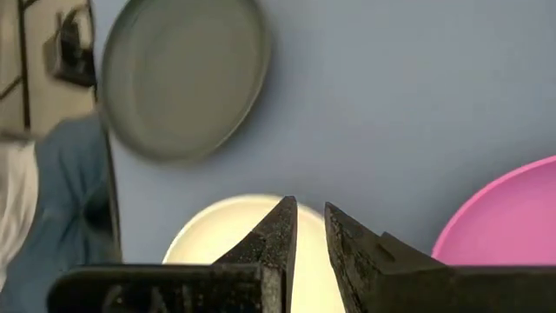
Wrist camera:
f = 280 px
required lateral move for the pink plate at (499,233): Right
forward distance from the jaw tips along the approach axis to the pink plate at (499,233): 0.058 metres
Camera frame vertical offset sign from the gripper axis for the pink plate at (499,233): Down
